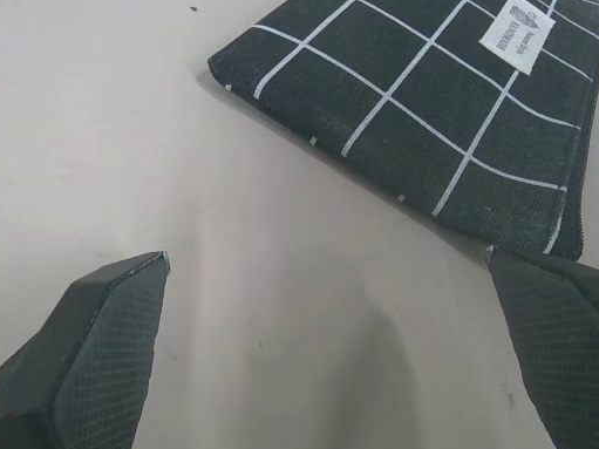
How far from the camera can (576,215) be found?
153 mm

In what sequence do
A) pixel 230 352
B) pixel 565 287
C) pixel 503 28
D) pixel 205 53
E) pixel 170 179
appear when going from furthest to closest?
1. pixel 503 28
2. pixel 205 53
3. pixel 170 179
4. pixel 230 352
5. pixel 565 287

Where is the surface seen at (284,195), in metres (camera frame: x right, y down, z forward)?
(-0.004, -0.009, 0.137)

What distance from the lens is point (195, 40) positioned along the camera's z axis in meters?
0.167

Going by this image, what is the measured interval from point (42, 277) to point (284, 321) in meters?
0.057

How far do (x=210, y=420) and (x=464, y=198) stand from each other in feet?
0.327

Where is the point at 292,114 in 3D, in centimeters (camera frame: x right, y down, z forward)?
(-0.2, -3.5, 14.9)

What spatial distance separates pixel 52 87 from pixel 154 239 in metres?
0.060

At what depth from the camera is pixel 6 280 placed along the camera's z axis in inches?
3.99

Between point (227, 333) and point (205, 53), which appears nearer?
point (227, 333)

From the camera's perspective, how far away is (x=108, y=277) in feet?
0.252

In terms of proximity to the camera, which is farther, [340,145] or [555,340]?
[340,145]

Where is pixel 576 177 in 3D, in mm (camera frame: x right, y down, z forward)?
(97, -17, 164)

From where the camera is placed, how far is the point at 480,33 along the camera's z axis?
195 millimetres

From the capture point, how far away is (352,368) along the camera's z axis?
111 mm

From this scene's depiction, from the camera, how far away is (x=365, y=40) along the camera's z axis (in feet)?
0.556

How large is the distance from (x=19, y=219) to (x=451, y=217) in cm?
11.9

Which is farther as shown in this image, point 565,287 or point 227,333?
point 227,333

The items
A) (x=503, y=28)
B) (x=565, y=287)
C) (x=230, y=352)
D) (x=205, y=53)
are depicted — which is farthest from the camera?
(x=503, y=28)

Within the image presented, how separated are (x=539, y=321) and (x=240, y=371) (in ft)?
0.205

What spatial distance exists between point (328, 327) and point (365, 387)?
1.7 centimetres

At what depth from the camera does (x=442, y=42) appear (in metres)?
0.182

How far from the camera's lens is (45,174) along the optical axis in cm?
12.0
